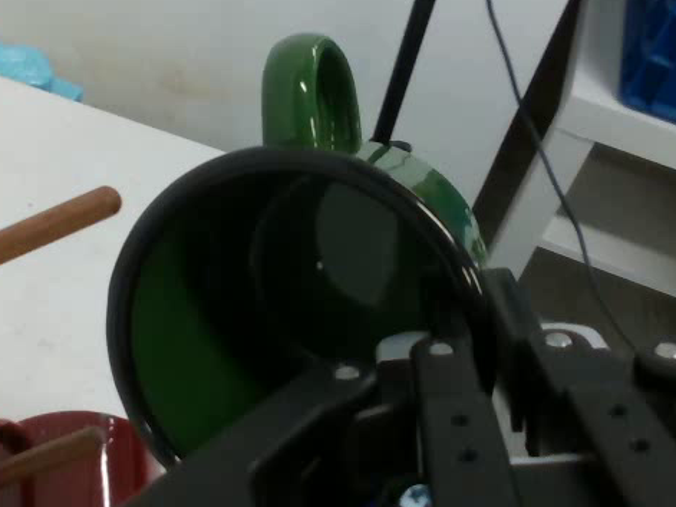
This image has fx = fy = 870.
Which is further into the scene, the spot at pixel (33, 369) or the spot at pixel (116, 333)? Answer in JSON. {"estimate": "spot at pixel (33, 369)"}
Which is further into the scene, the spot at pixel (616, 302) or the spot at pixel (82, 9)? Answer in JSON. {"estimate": "spot at pixel (616, 302)"}
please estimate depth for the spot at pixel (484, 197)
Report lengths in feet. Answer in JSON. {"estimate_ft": 5.2}
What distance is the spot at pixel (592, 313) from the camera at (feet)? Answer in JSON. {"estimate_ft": 4.8}
